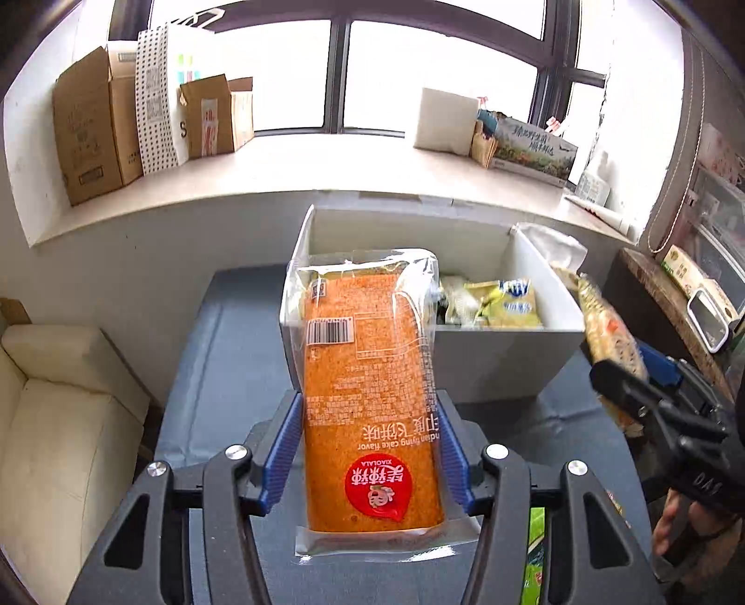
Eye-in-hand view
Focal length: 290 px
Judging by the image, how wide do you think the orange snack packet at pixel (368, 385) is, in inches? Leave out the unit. 2.2
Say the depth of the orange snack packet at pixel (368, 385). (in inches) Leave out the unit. 4.8
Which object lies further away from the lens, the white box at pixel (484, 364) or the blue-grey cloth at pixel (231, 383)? blue-grey cloth
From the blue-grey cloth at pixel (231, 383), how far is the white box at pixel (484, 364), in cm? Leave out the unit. 26.4
